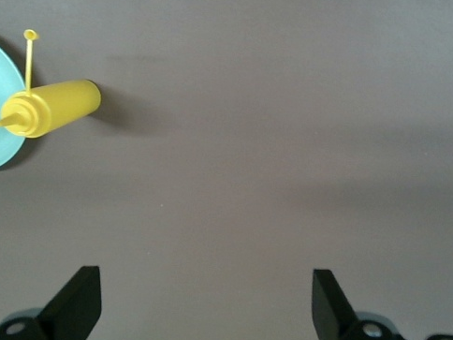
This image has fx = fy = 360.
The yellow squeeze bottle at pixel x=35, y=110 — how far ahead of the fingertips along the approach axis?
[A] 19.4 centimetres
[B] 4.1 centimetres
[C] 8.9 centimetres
[A]
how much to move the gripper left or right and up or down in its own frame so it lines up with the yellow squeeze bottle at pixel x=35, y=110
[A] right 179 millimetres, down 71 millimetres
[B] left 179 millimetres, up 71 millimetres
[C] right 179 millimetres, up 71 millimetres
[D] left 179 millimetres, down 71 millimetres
[B]
